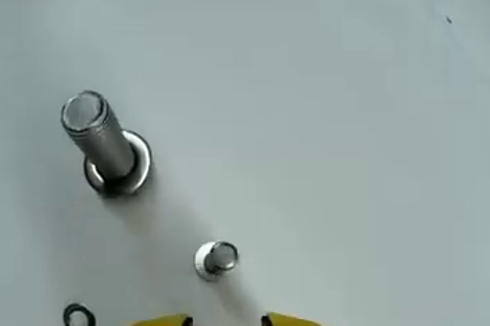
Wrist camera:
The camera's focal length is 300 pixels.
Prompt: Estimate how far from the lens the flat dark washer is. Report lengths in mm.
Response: 132 millimetres.

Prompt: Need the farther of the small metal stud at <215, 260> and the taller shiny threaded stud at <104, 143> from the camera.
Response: The small metal stud.

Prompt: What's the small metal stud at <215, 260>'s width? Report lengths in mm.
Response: 23 millimetres.

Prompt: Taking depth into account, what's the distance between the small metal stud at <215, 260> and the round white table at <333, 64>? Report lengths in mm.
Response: 161 millimetres.

